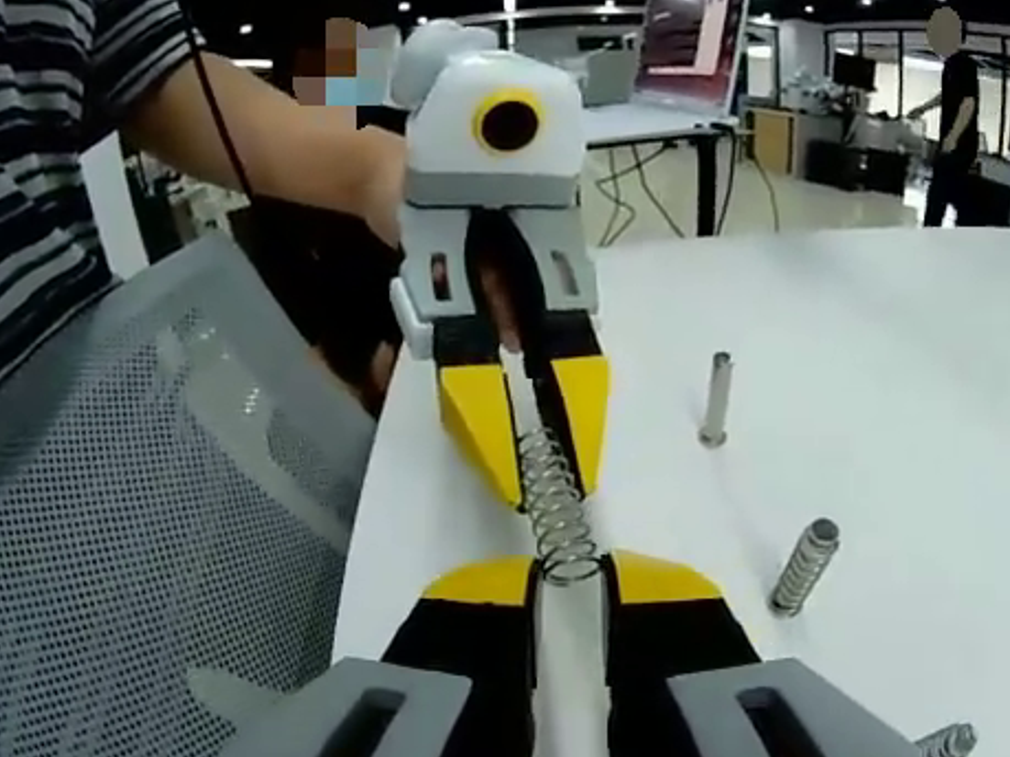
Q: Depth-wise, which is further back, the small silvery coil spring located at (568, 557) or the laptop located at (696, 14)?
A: The laptop
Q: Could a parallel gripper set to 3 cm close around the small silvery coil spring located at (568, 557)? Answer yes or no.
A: Yes
